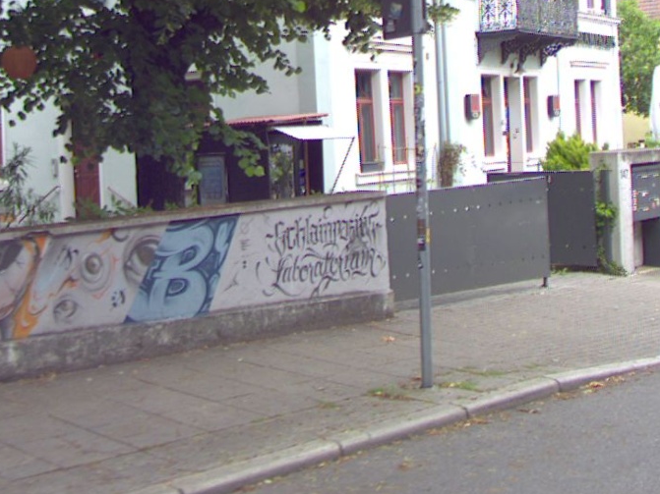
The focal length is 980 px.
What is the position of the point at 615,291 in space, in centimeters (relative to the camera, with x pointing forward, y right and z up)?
(1217, 325, -47)

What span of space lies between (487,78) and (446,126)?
278 cm

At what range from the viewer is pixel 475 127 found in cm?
2059

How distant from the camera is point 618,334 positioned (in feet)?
31.2

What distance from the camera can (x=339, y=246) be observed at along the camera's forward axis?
30.8 feet

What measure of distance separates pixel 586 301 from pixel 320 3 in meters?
4.27

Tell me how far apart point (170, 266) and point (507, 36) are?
50.5ft

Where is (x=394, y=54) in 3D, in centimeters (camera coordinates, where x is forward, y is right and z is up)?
(1812, 116, 340)

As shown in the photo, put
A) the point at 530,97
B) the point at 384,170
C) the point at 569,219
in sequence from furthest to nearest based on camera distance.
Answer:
the point at 530,97 > the point at 384,170 > the point at 569,219

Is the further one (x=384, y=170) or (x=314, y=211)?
(x=384, y=170)

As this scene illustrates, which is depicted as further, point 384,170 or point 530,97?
point 530,97

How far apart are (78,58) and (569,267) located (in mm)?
7419

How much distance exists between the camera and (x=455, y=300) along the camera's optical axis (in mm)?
11070

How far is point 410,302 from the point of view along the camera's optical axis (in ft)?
35.5

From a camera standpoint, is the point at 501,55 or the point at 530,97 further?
the point at 530,97

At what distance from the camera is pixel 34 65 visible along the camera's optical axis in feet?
30.6

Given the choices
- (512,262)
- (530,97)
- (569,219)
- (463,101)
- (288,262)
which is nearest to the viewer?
(288,262)

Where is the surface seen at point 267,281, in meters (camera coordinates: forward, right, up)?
(8.65, -0.56, -0.29)

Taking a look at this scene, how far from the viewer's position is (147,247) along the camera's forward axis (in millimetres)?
7559

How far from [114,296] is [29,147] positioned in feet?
17.8

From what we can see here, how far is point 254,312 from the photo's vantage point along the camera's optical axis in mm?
8435

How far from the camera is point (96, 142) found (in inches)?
321

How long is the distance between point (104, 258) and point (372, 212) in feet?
10.6
